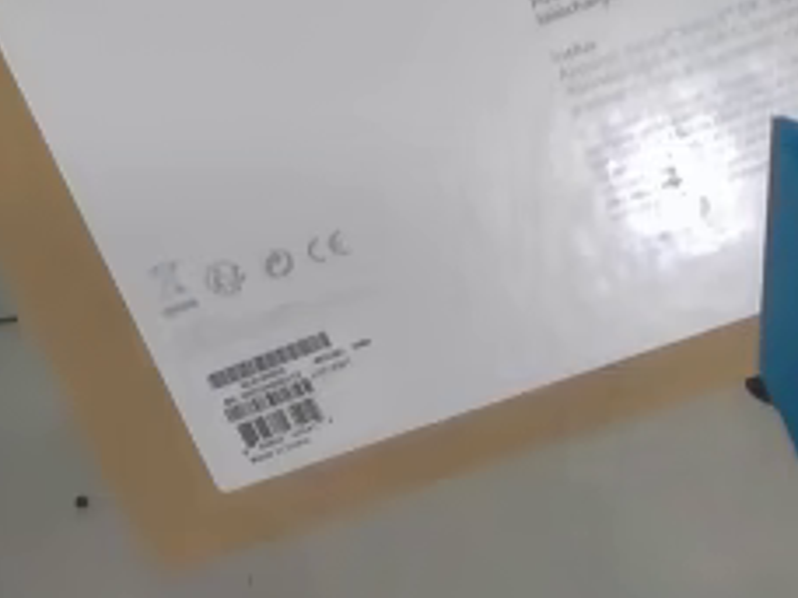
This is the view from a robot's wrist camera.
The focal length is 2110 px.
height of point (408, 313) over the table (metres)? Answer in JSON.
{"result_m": 0.064}

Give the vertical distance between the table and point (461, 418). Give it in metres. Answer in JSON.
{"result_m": 0.065}

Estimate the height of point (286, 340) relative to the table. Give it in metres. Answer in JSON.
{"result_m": 0.064}

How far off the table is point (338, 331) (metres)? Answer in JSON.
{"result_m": 0.064}

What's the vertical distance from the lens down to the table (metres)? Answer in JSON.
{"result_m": 0.402}

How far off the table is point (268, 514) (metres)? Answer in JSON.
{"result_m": 0.065}

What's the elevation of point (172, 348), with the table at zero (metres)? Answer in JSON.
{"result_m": 0.064}

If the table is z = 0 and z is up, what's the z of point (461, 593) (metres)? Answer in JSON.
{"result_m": 0.000}

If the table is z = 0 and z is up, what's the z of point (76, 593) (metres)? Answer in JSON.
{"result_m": 0.000}

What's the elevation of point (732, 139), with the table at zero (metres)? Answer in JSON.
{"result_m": 0.064}

